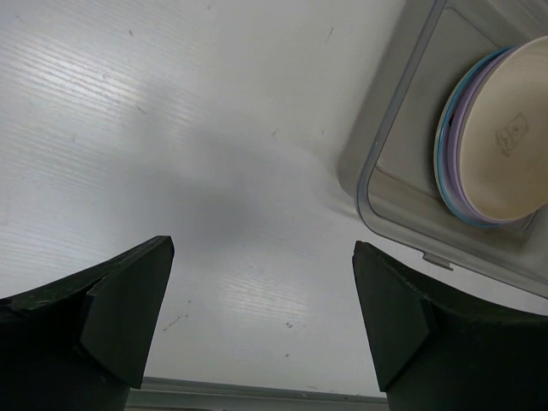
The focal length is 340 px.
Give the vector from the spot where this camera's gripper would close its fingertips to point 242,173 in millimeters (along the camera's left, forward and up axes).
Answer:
(23, 163, 49)

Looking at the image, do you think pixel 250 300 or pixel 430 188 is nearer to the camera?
pixel 250 300

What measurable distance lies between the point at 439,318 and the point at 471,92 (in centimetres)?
32.8

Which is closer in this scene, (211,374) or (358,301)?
(211,374)

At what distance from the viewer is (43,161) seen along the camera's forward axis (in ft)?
0.84

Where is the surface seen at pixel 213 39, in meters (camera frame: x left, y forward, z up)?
(0.050, 0.274, 0.139)

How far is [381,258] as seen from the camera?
4.53 inches

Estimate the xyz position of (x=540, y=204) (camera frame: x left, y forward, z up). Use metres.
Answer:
(-0.323, 0.402, 0.005)

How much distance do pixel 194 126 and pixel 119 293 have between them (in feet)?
0.69

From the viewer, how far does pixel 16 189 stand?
0.837ft

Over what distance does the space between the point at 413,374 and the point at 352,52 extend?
11.97 inches

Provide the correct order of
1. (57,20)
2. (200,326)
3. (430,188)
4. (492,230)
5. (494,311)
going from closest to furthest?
(494,311) < (57,20) < (200,326) < (430,188) < (492,230)

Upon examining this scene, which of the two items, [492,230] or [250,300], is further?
[492,230]

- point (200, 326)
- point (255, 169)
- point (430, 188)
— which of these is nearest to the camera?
point (255, 169)

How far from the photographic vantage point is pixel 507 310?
73mm

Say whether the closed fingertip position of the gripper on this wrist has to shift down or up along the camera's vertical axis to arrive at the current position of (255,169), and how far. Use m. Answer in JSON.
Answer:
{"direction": "up", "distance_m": 0.054}

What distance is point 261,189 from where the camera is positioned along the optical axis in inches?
12.72

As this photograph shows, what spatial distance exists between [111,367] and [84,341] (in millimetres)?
20

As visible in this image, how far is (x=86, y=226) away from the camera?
279 mm

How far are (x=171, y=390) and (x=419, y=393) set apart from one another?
337mm

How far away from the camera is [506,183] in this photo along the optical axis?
39.5 cm

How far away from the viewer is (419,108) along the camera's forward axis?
0.36 meters

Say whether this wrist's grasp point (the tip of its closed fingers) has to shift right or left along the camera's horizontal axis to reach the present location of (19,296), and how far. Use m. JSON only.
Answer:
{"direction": "left", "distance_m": 0.056}

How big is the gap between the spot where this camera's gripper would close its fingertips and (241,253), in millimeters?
188

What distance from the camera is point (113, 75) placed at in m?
0.26

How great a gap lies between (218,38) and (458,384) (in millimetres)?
285

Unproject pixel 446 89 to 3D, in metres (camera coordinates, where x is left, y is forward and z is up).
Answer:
(-0.190, 0.367, 0.131)
